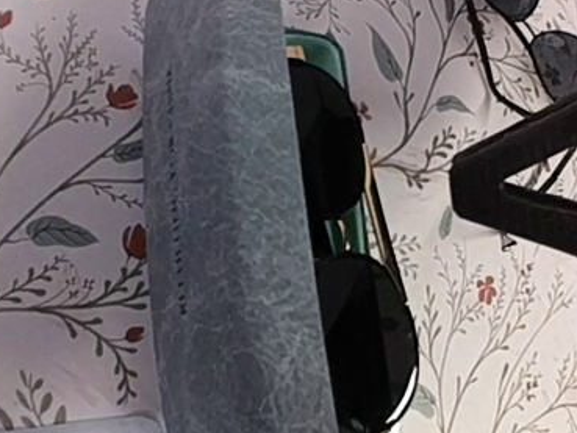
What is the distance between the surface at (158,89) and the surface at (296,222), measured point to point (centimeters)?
Approx. 7.1 centimeters.
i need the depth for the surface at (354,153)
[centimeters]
Approx. 18.2 centimeters.
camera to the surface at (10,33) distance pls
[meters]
Approx. 0.168 meters.
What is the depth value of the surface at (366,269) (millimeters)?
Approx. 173 millimeters.
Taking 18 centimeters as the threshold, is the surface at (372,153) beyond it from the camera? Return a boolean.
True
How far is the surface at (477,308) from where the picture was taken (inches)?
Approx. 9.2 inches.
